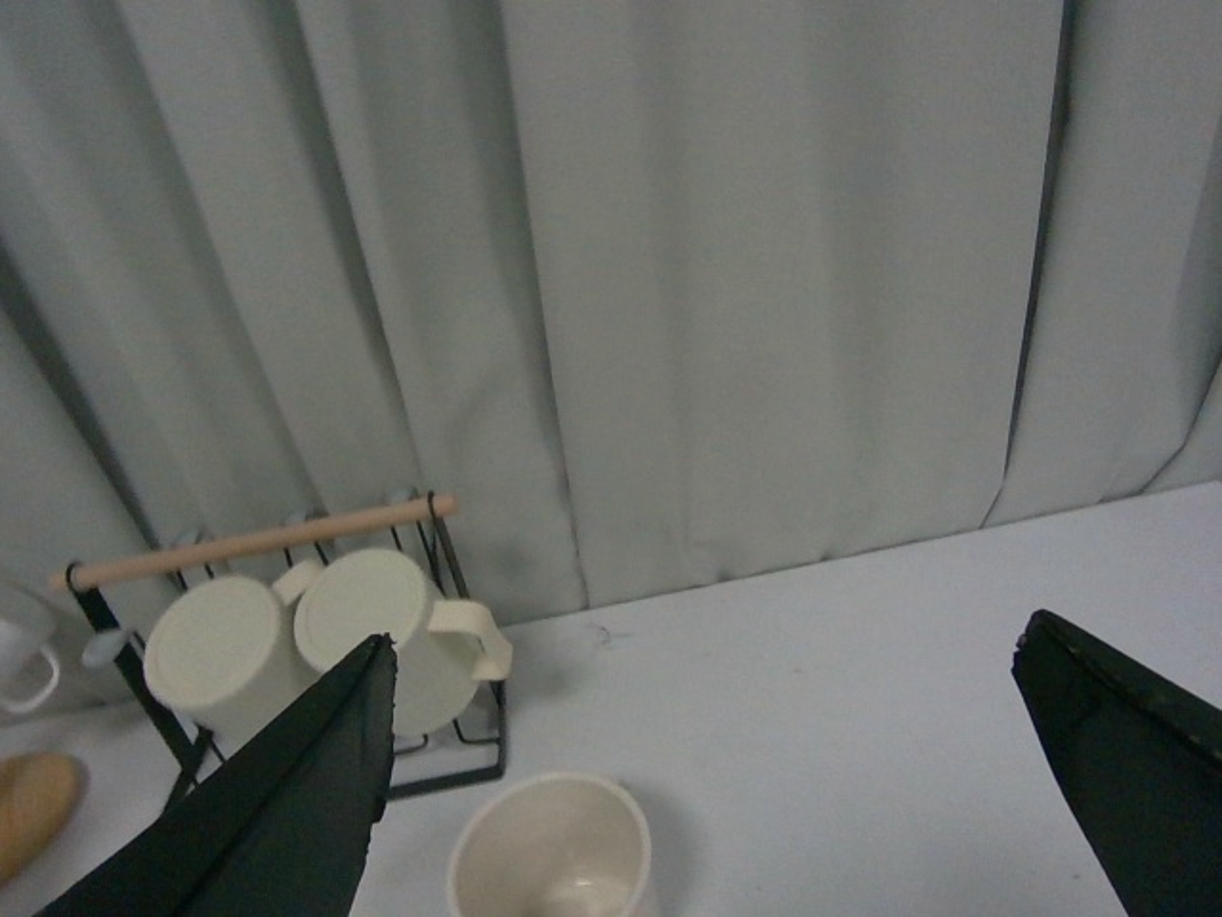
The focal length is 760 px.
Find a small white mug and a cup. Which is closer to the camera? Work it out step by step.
Small white mug: at (222, 663), depth ≈ 39.4 cm
Cup: at (451, 648), depth ≈ 43.5 cm
Depths: 39.4 < 43.5
Closer to the camera: small white mug
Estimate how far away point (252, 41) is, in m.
0.367
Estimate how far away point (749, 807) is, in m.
0.450
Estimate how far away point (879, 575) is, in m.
0.612
